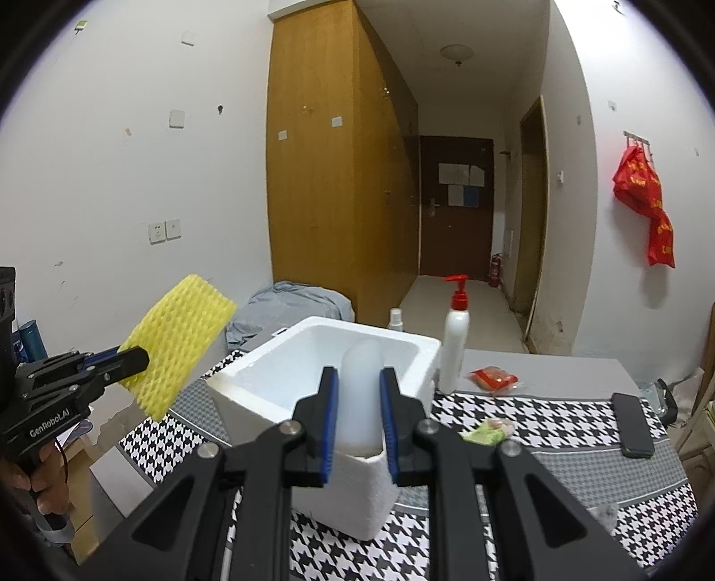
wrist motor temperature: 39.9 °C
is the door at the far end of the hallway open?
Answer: No, the door at the end of the hallway is closed.
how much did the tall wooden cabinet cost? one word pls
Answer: Unknown
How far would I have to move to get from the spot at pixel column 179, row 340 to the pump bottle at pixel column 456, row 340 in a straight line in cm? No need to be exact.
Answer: 36
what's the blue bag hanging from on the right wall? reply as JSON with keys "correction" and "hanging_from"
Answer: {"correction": "the bag is red, not blue", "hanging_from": "a wall-mounted hook rack"}
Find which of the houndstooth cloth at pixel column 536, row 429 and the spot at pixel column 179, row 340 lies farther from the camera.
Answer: houndstooth cloth
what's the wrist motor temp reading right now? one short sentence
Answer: The wrist motor is reading 39.9 °C.
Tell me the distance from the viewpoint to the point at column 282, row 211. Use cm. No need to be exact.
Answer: 157
